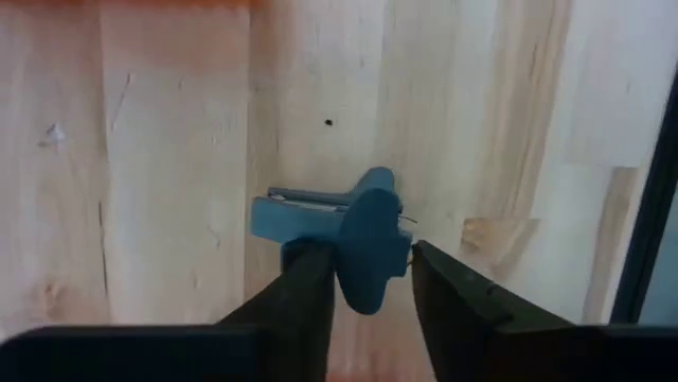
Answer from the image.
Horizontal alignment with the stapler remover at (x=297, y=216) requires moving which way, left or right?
left

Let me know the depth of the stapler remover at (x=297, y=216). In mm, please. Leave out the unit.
103

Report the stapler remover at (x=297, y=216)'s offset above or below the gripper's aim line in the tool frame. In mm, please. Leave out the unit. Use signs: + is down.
-14

